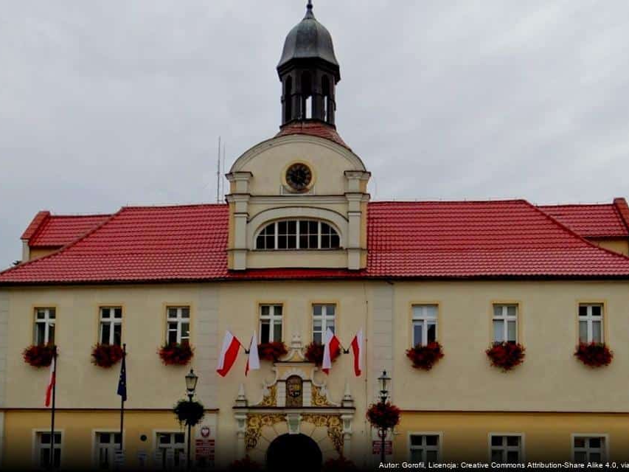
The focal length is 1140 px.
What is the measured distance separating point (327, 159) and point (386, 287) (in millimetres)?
4800

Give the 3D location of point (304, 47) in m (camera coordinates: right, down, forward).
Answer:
(-0.38, -6.94, 41.97)

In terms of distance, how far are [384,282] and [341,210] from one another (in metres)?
2.85

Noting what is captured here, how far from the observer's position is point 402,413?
35940 mm

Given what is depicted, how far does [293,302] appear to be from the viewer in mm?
37218

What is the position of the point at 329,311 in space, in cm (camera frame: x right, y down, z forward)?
(48, 247, 3722)

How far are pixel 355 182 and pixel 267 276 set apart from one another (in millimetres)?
4285

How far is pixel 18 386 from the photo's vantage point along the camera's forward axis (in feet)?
124

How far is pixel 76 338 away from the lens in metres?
37.8

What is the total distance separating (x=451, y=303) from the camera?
36786 millimetres

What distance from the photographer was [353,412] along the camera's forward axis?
3578 cm

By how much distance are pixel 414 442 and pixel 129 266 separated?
11234 mm

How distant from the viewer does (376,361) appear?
1437 inches

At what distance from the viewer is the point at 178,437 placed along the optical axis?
36.9m

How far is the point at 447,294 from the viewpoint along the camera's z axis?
36.9m

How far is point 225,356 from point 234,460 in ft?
10.8

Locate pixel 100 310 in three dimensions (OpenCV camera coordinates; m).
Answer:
(-7.15, 2.50, 38.09)

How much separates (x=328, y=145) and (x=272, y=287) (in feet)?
16.9
